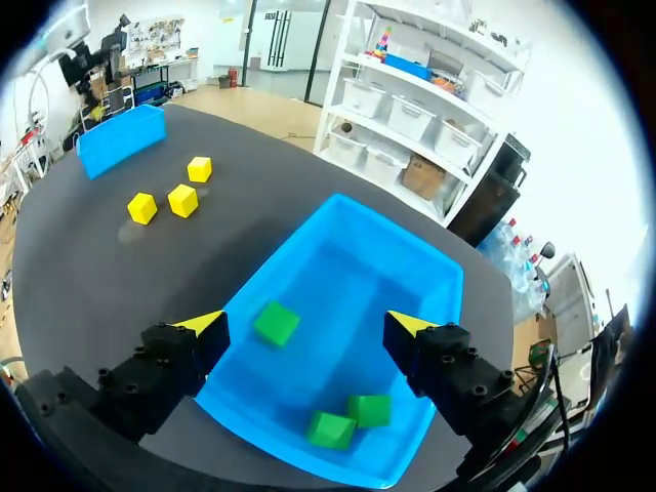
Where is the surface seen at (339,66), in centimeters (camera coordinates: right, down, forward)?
(15.2, -109.5, 103.6)

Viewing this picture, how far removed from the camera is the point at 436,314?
192 millimetres

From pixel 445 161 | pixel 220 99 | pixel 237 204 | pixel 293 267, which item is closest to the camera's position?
pixel 293 267

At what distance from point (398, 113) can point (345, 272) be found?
125.4cm

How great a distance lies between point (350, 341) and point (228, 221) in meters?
0.207

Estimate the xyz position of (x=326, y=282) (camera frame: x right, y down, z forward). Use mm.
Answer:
(12, 47, 236)

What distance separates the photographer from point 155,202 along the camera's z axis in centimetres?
26.4

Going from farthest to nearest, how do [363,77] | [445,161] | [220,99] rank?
[220,99] > [363,77] > [445,161]

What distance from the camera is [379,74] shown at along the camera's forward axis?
1.262 m

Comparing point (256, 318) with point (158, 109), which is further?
point (158, 109)

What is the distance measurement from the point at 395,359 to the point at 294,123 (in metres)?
2.541

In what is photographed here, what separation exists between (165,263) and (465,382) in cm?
27.9

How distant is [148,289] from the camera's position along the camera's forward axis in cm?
18.5

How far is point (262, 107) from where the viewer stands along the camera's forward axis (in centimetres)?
244.6

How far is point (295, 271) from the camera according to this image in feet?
0.756

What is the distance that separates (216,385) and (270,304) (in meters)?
0.094

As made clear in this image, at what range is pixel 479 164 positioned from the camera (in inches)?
41.04

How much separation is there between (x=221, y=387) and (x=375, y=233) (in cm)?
21.7

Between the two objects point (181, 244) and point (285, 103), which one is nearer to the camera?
point (181, 244)

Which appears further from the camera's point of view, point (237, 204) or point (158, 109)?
point (158, 109)

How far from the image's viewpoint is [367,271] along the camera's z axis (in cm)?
25.4

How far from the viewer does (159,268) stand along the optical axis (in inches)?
8.07

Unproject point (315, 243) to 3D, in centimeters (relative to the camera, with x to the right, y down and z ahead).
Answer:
(0.0, 0.4, 23.7)
